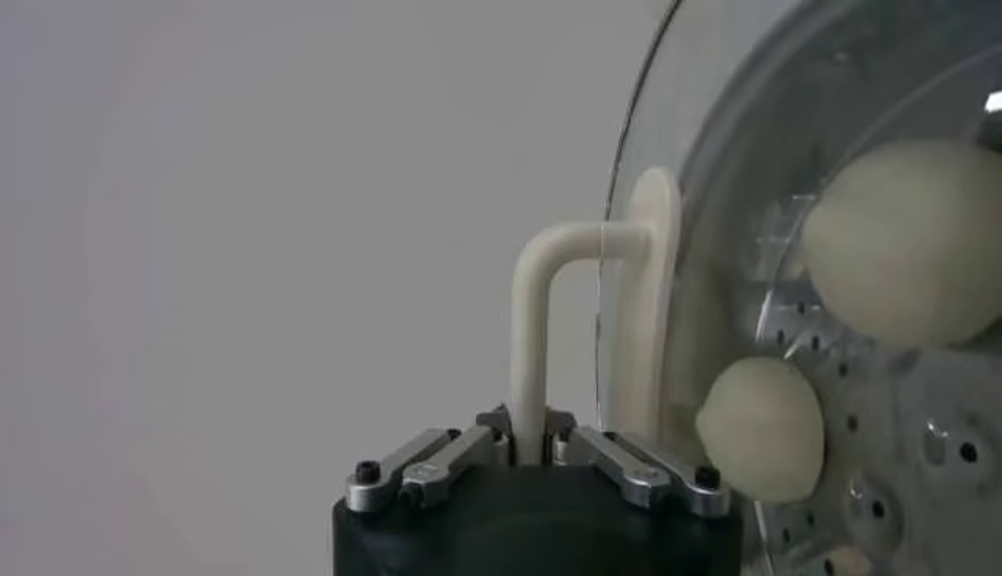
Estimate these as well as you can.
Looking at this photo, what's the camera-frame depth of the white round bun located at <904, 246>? The depth is 0.172 meters.
